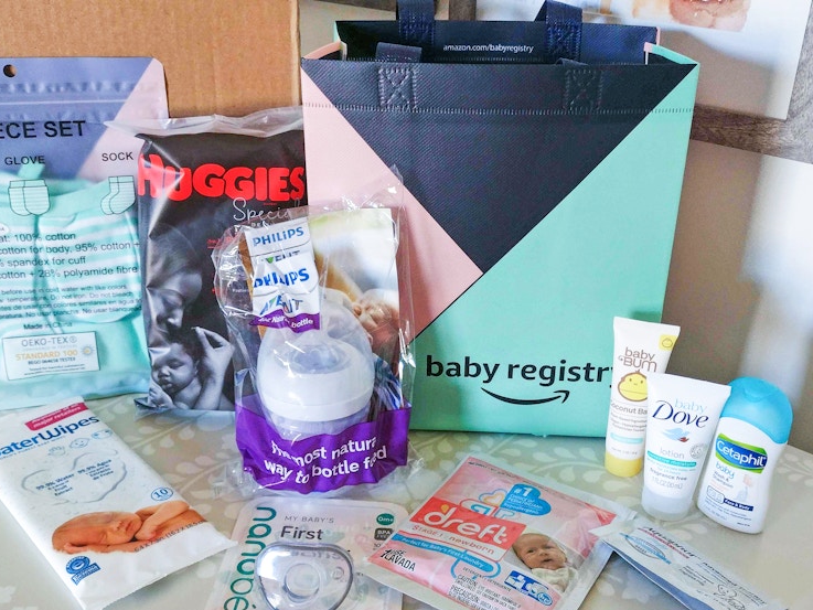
distance from the blue bottle cap at (760, 407) to the philips avent bottle package at (319, 345) is roughly 0.294 m
In camera coordinates, the philips avent bottle package at (319, 345) has a depth of 0.868 m.
The estimated depth of the blue bottle cap from the camera is 0.808 m.
The depth of pixel (458, 267) is 0.897 m.
The depth of pixel (352, 106) is 0.862 m.
